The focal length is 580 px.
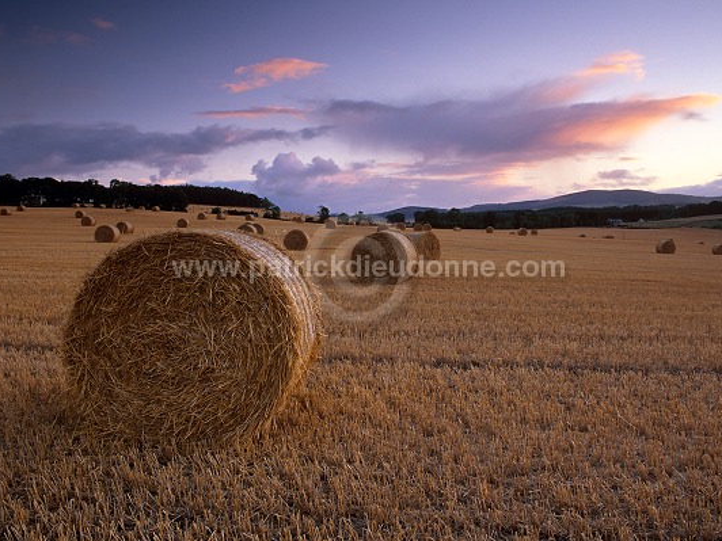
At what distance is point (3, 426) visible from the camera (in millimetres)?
5066

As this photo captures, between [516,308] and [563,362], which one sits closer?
[563,362]

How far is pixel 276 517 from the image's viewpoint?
12.6 feet

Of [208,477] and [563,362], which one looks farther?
[563,362]

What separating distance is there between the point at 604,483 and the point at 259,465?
8.39ft

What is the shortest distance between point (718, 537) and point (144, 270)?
4812 mm

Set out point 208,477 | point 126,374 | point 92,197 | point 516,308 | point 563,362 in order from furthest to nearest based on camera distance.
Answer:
point 92,197
point 516,308
point 563,362
point 126,374
point 208,477

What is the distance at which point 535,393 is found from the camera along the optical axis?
242 inches

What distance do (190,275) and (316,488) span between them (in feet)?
7.33

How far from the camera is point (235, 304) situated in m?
5.18

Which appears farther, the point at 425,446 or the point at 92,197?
the point at 92,197

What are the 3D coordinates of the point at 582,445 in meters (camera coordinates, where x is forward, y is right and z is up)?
(4.84, 1.86, -1.46)

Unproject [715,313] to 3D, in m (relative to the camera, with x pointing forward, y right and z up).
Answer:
(11.32, 6.97, -0.85)

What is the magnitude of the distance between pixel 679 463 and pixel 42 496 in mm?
4752

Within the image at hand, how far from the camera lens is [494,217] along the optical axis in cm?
7071

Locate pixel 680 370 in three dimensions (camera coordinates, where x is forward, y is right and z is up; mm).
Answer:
(7343, 4064, -1277)

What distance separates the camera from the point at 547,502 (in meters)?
3.92

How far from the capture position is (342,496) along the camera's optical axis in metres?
3.93

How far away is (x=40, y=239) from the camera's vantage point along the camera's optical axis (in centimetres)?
2930

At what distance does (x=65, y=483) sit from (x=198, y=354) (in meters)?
1.43

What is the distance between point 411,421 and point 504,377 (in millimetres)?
1805

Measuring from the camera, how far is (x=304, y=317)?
219 inches

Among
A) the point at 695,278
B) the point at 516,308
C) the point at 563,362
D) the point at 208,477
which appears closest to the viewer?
the point at 208,477
